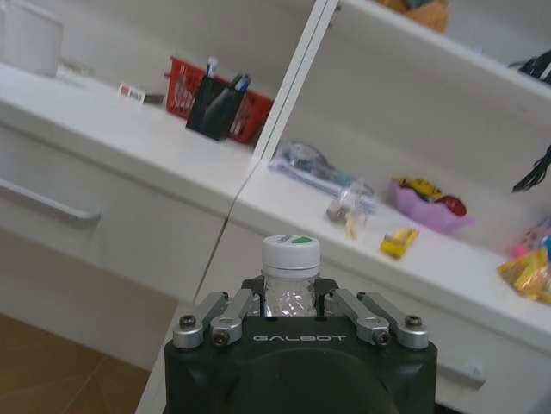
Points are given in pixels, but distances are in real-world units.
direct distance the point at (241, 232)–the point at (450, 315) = 0.289 metres.
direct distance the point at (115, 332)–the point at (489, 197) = 1.181 metres.
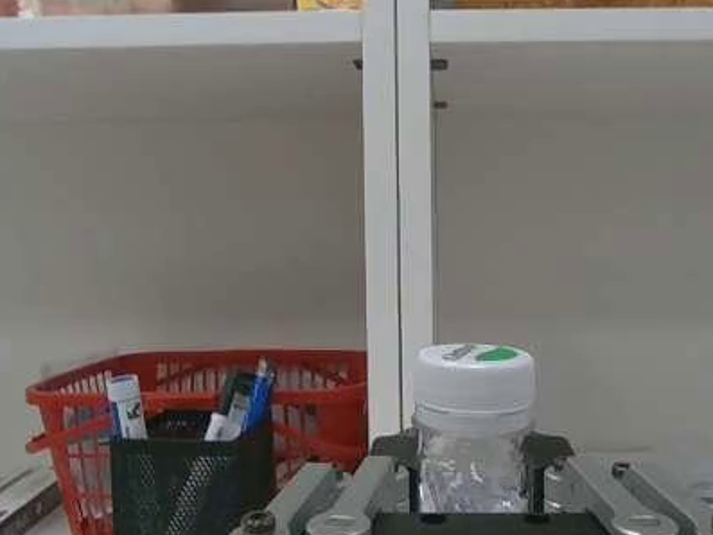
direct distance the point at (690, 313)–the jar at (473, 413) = 0.514 metres.
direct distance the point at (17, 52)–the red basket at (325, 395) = 0.279 metres.
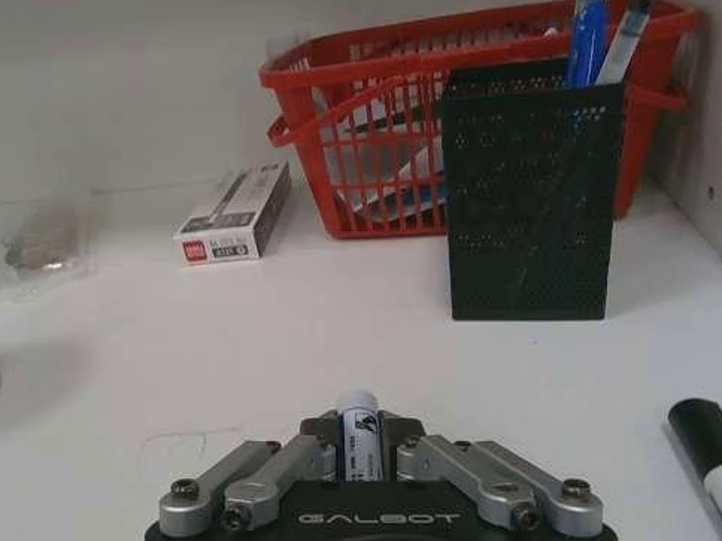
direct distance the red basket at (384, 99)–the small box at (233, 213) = 0.144 metres.
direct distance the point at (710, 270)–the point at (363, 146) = 0.200 metres.
